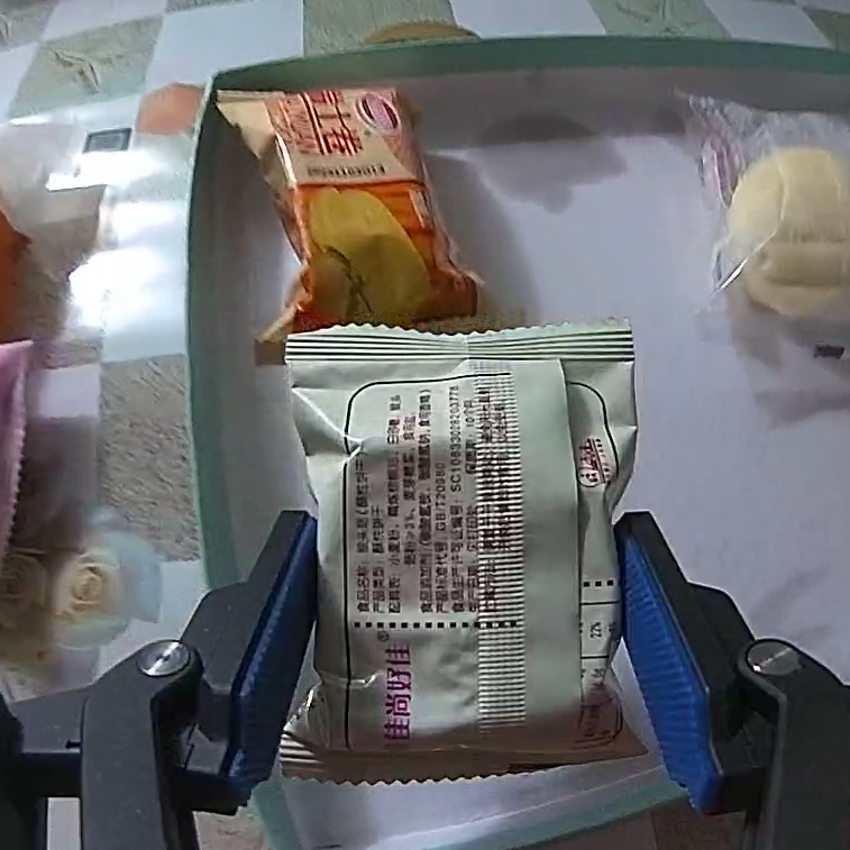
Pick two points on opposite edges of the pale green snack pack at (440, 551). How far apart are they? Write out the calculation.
Real span ~ 5.0 cm
Edge pixels: (318, 554), (615, 549)
Apparent span = sqrt((615 - 318)**2 + (554 - 549)**2) = 297 px
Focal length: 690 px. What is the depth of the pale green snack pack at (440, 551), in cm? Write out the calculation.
Distance = focal length * real span / apparent span = 690 * 5.0 / 297 = 11.6 cm
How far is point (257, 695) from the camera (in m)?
0.076
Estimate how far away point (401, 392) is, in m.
0.120
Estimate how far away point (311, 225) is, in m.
0.164
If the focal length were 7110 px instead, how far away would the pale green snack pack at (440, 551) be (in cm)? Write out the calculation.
Distance = focal length * real span / apparent span = 7110 * 5.0 / 297 = 119.7 cm
